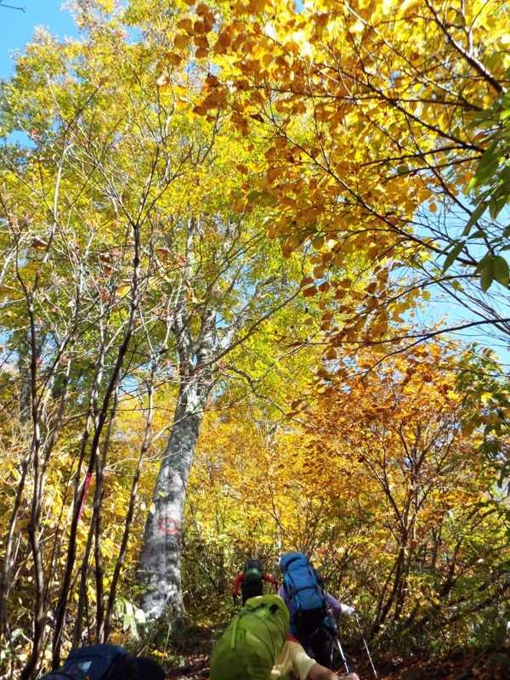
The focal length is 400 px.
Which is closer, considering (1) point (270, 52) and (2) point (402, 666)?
(1) point (270, 52)

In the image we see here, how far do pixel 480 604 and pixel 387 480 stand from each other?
1574 millimetres

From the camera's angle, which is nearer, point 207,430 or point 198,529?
point 198,529

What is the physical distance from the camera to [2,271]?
238 centimetres

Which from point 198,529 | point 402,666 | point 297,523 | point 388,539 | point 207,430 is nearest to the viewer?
point 402,666

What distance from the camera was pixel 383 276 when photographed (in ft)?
9.08

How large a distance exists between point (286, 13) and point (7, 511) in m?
4.14

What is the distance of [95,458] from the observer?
1517 mm

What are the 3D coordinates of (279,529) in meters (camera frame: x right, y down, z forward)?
(0.47, 3.71, 7.90)

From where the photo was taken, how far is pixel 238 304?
30.3ft

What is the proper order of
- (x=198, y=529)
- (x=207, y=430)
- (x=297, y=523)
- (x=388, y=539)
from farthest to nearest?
(x=207, y=430), (x=198, y=529), (x=297, y=523), (x=388, y=539)

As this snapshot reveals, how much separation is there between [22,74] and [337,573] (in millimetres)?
12839

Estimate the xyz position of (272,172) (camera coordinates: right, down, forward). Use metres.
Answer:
(0.11, -1.11, 2.67)

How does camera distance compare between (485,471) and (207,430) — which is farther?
(207,430)

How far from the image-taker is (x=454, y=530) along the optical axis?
5.50m

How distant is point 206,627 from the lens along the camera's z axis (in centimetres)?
666

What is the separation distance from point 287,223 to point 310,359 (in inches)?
259

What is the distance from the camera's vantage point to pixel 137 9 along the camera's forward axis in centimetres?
847

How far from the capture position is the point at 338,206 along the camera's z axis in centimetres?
262

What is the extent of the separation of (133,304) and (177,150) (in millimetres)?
5240

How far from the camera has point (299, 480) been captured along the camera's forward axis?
708 cm

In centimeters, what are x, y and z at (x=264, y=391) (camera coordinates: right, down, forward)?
(21, 112, 884)

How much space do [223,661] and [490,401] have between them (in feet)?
9.54
